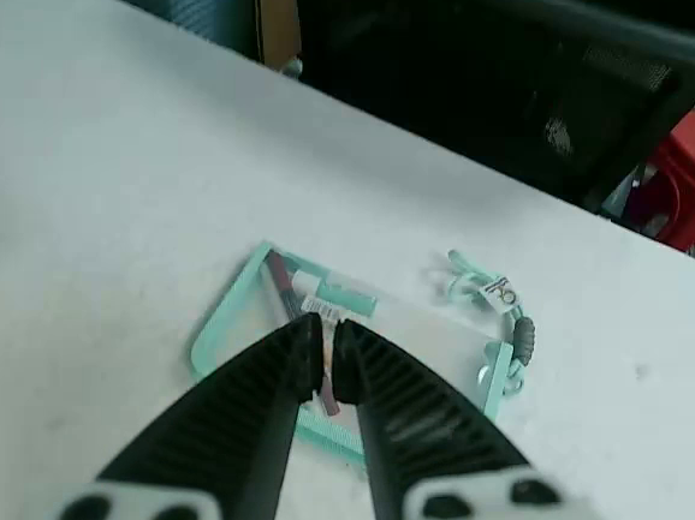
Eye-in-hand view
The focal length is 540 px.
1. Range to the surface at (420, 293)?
17.9 in
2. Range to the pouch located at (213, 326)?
16.0 in
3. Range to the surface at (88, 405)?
14.4 in
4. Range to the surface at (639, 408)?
16.3 in
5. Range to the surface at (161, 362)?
15.4 in
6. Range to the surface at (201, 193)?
19.3 in
